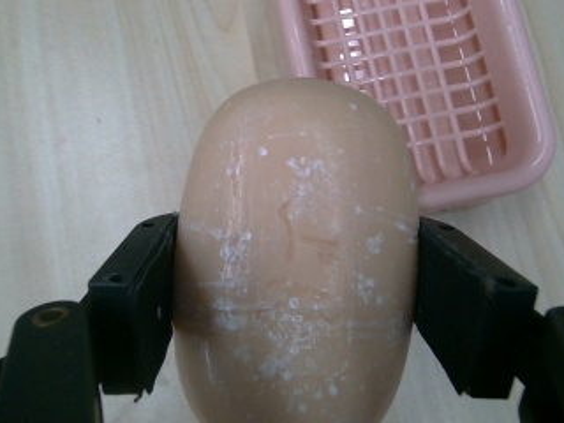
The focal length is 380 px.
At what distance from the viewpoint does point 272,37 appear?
0.579 feet

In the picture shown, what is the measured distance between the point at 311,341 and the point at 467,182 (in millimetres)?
94

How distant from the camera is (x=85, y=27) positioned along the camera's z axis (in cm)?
17.5

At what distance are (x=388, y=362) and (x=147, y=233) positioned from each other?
58 mm

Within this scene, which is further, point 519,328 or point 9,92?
point 9,92

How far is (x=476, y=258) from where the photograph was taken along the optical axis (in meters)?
0.08

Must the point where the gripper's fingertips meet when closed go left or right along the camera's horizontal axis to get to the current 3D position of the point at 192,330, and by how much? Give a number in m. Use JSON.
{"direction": "left", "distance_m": 0.019}

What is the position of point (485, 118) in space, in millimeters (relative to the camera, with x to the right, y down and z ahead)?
(79, -36, 154)

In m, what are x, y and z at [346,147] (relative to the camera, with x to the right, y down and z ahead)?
(0.013, -0.013, 0.079)

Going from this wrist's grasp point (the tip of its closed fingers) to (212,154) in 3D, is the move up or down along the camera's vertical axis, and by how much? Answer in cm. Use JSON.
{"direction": "up", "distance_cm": 1.9}

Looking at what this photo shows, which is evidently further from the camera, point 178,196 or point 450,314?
point 178,196

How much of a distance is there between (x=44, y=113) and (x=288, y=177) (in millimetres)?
150

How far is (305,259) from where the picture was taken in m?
0.07

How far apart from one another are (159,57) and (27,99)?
0.214ft

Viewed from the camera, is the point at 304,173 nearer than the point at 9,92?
Yes

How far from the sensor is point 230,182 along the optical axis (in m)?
0.08

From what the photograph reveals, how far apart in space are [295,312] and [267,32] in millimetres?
146

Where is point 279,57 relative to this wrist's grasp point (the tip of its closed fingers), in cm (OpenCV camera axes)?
(-0.2, -7.2, 5.0)

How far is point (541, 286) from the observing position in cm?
16.8

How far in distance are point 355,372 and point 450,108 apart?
0.405 feet

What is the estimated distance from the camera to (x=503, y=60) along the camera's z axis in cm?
14.8

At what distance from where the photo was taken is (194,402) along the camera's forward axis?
81 millimetres

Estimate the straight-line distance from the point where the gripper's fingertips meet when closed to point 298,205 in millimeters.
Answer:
38

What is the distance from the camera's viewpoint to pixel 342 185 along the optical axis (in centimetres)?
7.7

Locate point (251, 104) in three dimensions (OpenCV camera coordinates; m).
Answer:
(-0.007, -0.023, 0.082)
